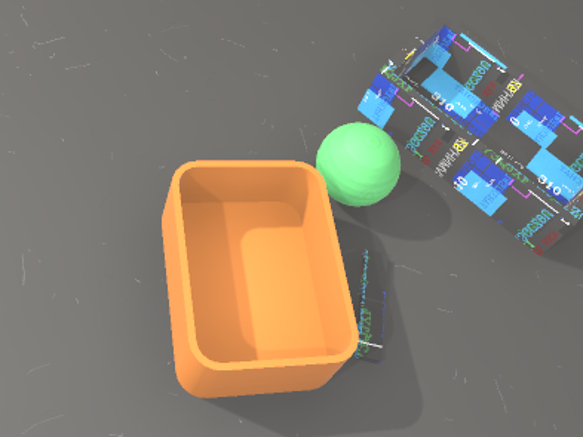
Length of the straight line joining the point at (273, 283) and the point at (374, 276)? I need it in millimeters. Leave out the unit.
55
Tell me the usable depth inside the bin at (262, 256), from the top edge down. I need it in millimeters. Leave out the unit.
36
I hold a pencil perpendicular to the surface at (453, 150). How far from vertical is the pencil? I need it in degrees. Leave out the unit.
90
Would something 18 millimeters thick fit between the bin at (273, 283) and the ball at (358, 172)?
no
